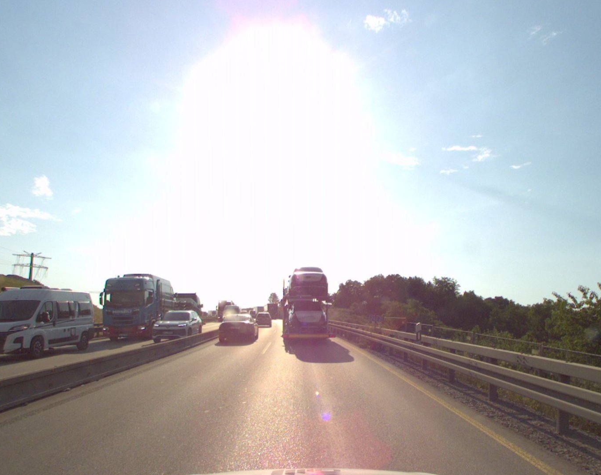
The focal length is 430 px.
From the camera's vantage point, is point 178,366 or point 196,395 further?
point 178,366

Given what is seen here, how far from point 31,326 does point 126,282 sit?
9565mm

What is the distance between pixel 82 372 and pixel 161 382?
1.71m

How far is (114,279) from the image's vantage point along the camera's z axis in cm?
2386

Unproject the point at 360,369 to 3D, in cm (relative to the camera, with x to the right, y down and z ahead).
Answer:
(158, 347, 1104)

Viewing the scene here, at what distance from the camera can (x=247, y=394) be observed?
7559mm

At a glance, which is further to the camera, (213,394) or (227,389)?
(227,389)

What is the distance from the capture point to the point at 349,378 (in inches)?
368

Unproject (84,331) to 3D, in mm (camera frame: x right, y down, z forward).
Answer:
(-9179, 3910, 17727)

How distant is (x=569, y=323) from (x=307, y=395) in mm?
16251

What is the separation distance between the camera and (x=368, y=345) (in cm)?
1817

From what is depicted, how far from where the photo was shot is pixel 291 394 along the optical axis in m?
7.53

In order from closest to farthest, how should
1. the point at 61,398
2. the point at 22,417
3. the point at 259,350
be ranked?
the point at 22,417 → the point at 61,398 → the point at 259,350

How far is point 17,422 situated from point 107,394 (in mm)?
2075

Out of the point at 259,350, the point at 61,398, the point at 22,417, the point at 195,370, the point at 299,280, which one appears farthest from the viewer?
the point at 299,280

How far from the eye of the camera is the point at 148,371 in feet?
36.2

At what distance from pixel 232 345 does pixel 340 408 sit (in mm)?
13621

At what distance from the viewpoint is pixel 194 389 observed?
8.15 m

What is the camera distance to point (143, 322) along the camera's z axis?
23.3 meters

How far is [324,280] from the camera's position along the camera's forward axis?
1976cm

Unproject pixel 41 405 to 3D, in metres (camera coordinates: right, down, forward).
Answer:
(-4.31, 2.74, 6.73)

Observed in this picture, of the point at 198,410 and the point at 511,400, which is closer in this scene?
the point at 198,410

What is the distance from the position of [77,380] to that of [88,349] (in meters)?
10.5
